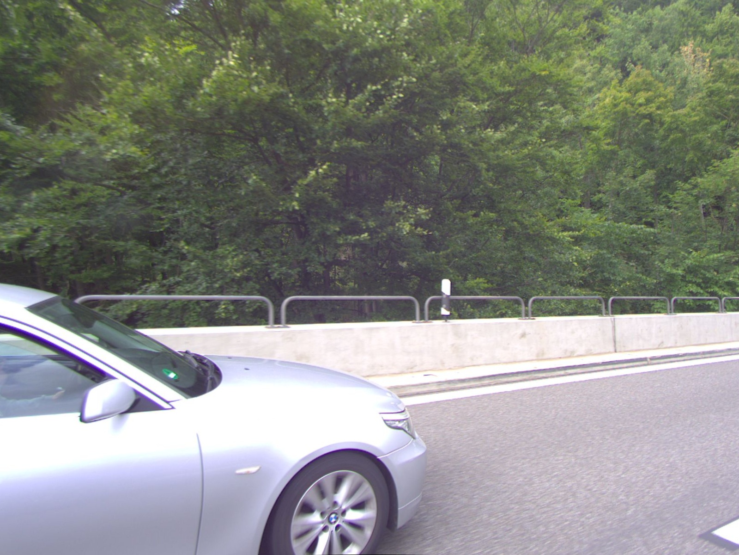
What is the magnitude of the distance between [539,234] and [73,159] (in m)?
11.5

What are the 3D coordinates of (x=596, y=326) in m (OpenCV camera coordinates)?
(4.61, 0.96, 9.20)

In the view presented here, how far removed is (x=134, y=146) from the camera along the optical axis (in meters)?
6.67

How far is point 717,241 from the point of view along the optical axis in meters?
20.2

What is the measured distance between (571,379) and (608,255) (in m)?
13.8

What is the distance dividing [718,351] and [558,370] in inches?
201

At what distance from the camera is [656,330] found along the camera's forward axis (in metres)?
10.2

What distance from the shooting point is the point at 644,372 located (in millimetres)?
7629

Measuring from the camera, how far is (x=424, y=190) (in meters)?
11.9

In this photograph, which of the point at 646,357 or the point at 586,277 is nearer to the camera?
the point at 646,357

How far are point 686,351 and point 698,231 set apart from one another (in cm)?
1520

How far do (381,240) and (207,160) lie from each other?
391 cm

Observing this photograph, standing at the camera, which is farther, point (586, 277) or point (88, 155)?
point (586, 277)

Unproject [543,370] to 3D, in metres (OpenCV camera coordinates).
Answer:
(2.84, 1.46, 7.39)

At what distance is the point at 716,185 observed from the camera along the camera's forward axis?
1743 cm

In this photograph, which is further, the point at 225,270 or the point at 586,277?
the point at 586,277

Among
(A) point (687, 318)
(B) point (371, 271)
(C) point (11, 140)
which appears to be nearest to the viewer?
(C) point (11, 140)

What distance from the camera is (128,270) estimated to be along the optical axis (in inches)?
694

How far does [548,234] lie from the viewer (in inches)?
493

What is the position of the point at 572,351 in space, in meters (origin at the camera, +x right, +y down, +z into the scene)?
(3.93, 1.37, 8.76)

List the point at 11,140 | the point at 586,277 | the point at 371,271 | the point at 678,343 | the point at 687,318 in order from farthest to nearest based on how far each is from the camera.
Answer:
1. the point at 586,277
2. the point at 371,271
3. the point at 687,318
4. the point at 678,343
5. the point at 11,140

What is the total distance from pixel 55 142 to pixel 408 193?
395 inches

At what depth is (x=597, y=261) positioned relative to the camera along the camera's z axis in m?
17.9
